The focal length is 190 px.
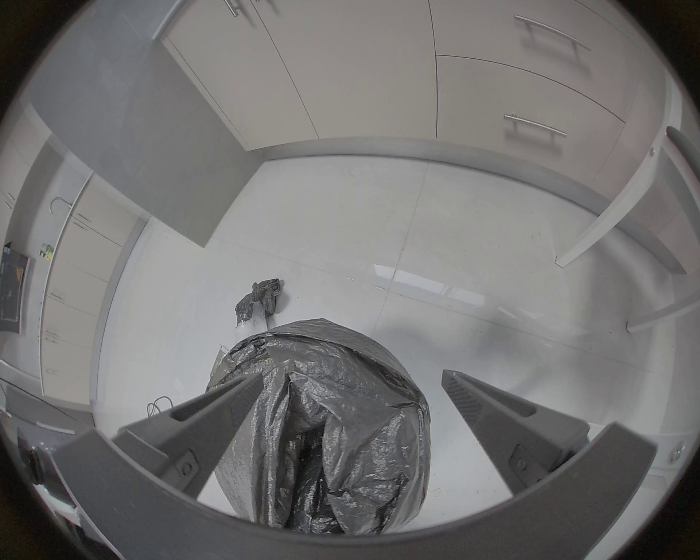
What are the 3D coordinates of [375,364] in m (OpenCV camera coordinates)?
(0.021, 0.068, 0.144)

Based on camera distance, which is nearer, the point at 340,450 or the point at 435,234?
the point at 340,450

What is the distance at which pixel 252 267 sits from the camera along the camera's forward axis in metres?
0.556

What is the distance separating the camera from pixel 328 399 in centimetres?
12.1

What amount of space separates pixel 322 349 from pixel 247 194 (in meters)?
0.843

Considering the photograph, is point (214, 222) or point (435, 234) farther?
point (214, 222)

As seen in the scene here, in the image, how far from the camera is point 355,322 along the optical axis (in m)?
0.415

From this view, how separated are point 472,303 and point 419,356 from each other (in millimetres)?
159

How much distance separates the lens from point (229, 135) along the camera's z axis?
0.591 metres

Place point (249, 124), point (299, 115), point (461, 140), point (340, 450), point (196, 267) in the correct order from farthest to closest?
point (196, 267)
point (249, 124)
point (299, 115)
point (461, 140)
point (340, 450)

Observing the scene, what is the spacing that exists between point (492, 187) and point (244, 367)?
691mm

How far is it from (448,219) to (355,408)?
47.8 cm

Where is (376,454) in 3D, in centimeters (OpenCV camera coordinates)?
(2.0, 12.7, 10.7)

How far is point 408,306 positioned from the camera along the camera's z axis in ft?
1.301

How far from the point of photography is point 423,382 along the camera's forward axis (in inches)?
13.19

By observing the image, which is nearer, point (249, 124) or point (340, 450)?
point (340, 450)

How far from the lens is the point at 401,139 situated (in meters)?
0.492

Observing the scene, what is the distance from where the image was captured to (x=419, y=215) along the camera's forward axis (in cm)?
46.7

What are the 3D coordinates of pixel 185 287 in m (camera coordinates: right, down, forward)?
(-0.692, 0.028, 0.638)

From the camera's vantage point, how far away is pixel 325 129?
501 mm

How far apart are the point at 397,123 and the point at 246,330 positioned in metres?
0.644

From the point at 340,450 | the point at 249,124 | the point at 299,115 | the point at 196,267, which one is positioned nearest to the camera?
the point at 340,450

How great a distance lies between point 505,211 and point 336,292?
505 mm
